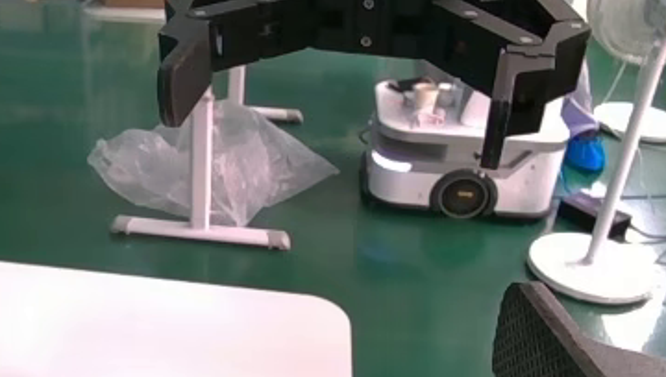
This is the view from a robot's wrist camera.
Q1. depth check: the point at column 167, row 163 vs the point at column 228, row 307, which is farther
A1. Looks like the point at column 167, row 163.

Q2. I'm trying to figure out if the point at column 147, row 156 or the point at column 248, row 342 is closer to the camera. Which?
A2. Pretty sure it's the point at column 248, row 342.

Q3. Quick one: depth of the point at column 45, row 285, in cm?
A3. Maybe 85.8 centimeters.

Q4. The point at column 197, row 309 closer than 40 centimeters to the lens? (yes/no)
A4. No

Q5. Find the depth of the point at column 160, row 320. Answer in cm.
A5. Approximately 83.4 centimeters.

